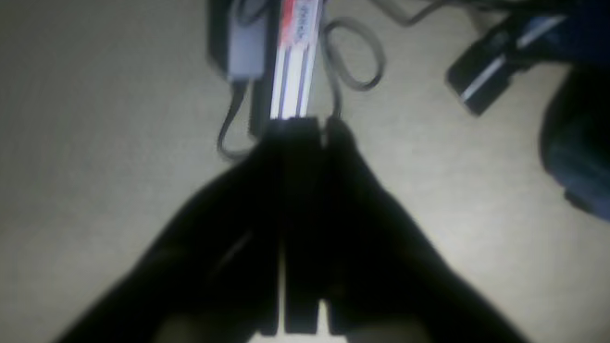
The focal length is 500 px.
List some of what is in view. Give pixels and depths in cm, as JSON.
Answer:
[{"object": "power strip", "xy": [294, 47], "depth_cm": 76.6}]

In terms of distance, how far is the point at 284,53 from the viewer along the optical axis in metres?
0.766

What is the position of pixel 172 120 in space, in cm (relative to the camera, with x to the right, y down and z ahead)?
(-21.3, -8.2, 81.0)

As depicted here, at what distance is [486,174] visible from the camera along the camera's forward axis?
3.711 ft

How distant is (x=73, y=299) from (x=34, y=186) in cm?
23.8

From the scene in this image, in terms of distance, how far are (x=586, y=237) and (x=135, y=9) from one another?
1.279m

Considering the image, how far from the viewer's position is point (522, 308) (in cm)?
142.9

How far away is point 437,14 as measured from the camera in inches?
35.51

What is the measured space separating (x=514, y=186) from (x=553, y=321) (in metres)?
0.595

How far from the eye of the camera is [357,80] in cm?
90.9

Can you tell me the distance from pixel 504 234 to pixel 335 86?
2.102 ft

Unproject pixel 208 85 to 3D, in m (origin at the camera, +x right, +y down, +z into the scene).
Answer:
(-0.154, -0.138, 0.806)

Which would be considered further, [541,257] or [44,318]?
[541,257]

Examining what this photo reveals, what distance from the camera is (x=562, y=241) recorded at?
1.350 m

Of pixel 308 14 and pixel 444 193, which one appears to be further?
pixel 444 193

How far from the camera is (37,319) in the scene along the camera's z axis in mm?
888

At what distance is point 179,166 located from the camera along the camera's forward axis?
852 millimetres
